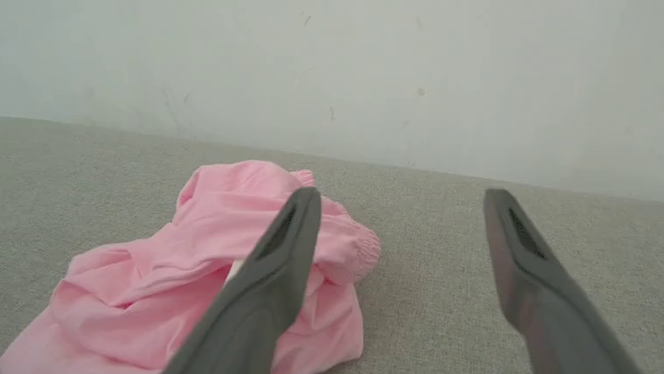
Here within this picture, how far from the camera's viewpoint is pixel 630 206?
1.214 feet

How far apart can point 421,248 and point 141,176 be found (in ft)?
0.92

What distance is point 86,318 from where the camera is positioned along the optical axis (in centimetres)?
22.9

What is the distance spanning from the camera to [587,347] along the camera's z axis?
6.3cm

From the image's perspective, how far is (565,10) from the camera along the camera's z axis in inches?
17.50

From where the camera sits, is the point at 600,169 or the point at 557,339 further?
the point at 600,169

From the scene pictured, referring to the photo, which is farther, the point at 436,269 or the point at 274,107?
the point at 274,107

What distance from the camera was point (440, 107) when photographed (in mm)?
553

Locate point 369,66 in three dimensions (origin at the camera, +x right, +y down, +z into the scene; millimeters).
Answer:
(49, -158, 564)

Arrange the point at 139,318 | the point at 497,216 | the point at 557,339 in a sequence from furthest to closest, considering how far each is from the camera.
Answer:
1. the point at 139,318
2. the point at 497,216
3. the point at 557,339

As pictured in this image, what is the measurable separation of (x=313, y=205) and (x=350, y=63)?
49.5 centimetres

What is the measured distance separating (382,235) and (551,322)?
10.65 inches

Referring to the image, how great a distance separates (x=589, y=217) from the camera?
35.6cm

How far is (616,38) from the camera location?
436 millimetres

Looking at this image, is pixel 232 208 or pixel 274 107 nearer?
pixel 232 208

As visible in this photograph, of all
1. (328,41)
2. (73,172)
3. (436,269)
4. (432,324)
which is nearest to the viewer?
(432,324)

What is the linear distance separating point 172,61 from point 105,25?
113mm

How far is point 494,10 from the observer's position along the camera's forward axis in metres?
0.47

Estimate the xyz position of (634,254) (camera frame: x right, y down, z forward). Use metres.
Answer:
(0.237, 0.054, 0.304)

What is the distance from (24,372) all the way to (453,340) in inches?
8.49

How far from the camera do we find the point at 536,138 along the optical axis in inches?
20.51

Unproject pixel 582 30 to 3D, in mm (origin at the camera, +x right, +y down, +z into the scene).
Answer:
(283, -180, 447)

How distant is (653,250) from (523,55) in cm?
27.6
